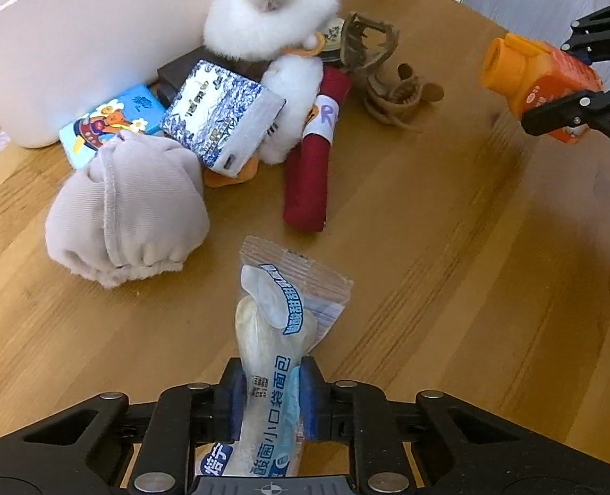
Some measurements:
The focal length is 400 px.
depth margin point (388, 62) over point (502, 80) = 7.5 cm.
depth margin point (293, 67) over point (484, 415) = 11.8 cm.
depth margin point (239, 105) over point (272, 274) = 2.8 cm.
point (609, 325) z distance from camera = 20.9 cm.
